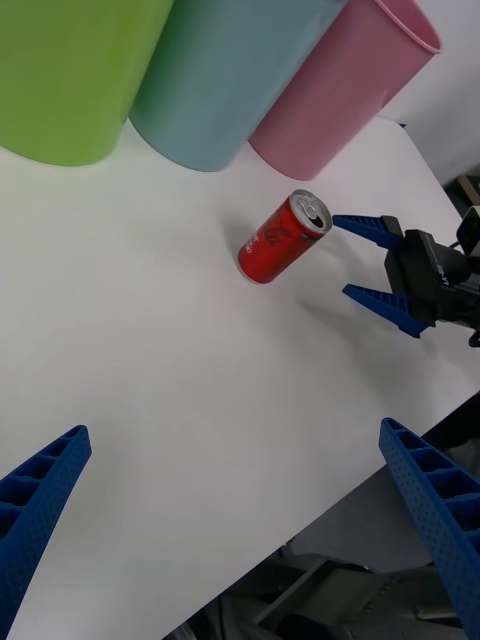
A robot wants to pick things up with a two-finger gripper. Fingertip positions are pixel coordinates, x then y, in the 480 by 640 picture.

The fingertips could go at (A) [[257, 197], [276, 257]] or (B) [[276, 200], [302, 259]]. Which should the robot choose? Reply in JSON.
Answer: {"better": "B", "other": "slips"}

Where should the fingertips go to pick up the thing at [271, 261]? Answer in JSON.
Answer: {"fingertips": [[267, 203], [321, 254]]}

